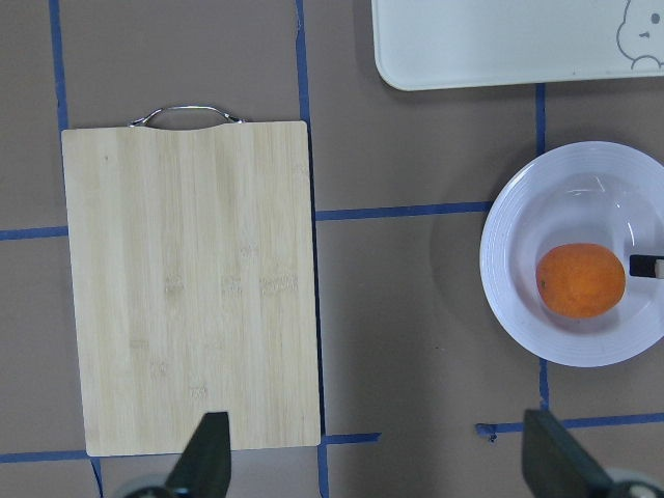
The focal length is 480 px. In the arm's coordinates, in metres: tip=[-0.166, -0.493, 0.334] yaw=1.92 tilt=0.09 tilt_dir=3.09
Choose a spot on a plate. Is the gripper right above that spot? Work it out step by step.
Plate: pixel (596, 192)
Spot straight below the gripper: (338, 295)
Offset right in the image ≈ 0.263 m
Offset up in the image ≈ 0.100 m
Image right, in the arm's axes = (cos(yaw), sin(yaw)) = (cos(1.92), sin(1.92)) = (-0.342, 0.940)
Image up, in the arm's axes = (-sin(yaw), cos(yaw)) = (-0.940, -0.342)
Move = offset right × image right + offset up × image up = 0.263 × (-0.342, 0.940) + 0.100 × (-0.940, -0.342) = (-0.184, 0.213) m
Target = tip + move = (-0.166, -0.493) + (-0.184, 0.213) = (-0.350, -0.280) m
Length of the move = √((-0.184)² + 0.213²) = 0.281 m
Lined up (within 0.02 m)? 0.281 ≥ 0.02, so no
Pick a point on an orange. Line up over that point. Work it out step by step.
Orange: pixel (579, 275)
Spot straight below the gripper: (338, 295)
Offset right in the image ≈ 0.221 m
Offset up in the image ≈ 0.020 m
Image right, in the arm's axes = (cos(yaw), sin(yaw)) = (cos(1.92), sin(1.92)) = (-0.342, 0.940)
Image up, in the arm's axes = (-sin(yaw), cos(yaw)) = (-0.940, -0.342)
Move = offset right × image right + offset up × image up = 0.221 × (-0.342, 0.940) + 0.020 × (-0.940, -0.342) = (-0.094, 0.201) m
Target = tip + move = (-0.166, -0.493) + (-0.094, 0.201) = (-0.260, -0.292) m
Length of the move = √((-0.094)² + 0.201²) = 0.222 m
Lined up before moving (within 0.02 m)? 0.222 ≥ 0.02, so no
